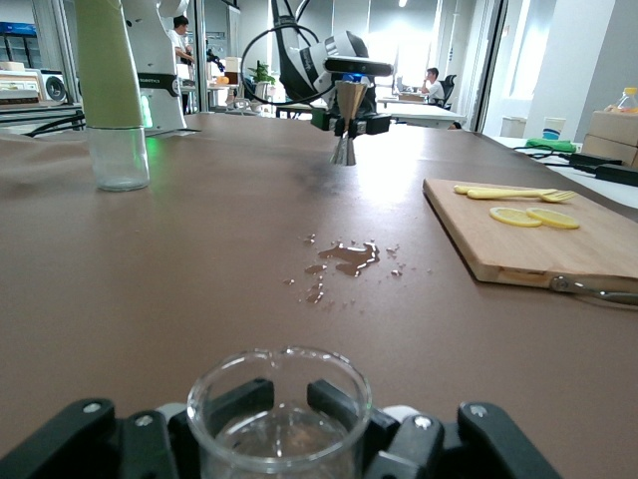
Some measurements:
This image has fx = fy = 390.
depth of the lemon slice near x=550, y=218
444 mm or so.
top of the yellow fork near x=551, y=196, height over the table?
Its top is 27 mm up.
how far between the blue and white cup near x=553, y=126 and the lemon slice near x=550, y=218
It comes to 1209 mm.
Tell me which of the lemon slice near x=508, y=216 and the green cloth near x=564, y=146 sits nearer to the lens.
The lemon slice is nearer the lens.
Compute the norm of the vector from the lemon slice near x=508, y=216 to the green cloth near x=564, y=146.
Just about 1035 mm.
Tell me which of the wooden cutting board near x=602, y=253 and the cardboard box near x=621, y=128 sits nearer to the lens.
Pretty sure it's the wooden cutting board.
